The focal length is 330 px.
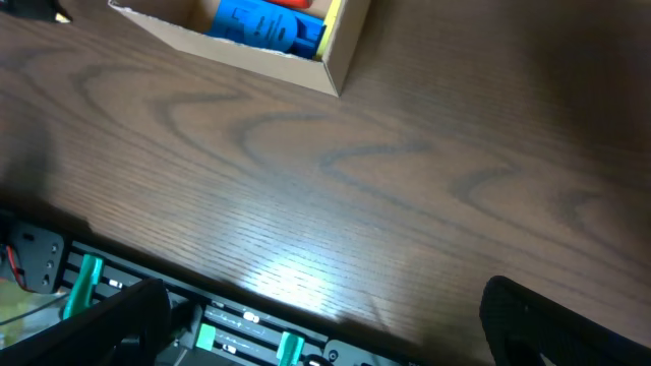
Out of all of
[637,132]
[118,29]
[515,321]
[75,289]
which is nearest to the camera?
[515,321]

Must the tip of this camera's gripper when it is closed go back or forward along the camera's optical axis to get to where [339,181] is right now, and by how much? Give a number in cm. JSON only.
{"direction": "forward", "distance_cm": 24.4}

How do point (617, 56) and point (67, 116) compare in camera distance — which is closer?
point (617, 56)

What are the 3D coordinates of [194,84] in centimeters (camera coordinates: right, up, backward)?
(-14.0, 10.6, -36.0)

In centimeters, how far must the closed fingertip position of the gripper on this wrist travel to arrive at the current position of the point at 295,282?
26.2

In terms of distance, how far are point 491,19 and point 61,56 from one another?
47.6 cm

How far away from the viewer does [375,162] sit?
1.093ft

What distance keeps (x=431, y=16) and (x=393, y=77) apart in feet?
0.231

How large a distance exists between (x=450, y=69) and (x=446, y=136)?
6.6cm

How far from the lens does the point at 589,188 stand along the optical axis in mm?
305

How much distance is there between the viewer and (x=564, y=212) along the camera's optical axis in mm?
309

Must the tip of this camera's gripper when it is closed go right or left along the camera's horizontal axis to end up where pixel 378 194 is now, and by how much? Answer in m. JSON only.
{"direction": "right", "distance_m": 0.057}

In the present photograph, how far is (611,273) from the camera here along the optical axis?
30.3cm

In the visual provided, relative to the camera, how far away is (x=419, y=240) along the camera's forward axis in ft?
1.074

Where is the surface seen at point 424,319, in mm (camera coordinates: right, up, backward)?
(102, -137, -327)

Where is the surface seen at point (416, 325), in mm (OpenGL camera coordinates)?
(94, -144, -328)

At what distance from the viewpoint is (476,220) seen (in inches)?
12.59

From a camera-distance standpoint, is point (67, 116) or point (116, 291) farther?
point (67, 116)

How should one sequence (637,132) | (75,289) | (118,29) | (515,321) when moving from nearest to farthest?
(515,321) < (637,132) < (75,289) < (118,29)

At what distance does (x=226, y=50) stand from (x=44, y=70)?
0.870ft

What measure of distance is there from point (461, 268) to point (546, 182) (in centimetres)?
11.5

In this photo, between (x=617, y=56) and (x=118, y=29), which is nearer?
(x=617, y=56)

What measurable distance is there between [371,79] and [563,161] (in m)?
0.198

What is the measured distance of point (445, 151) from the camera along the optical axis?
324mm

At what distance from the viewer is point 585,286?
30.6 cm

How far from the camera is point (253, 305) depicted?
0.351m

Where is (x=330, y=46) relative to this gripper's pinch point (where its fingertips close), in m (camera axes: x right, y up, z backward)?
(0.006, 0.134, -0.146)
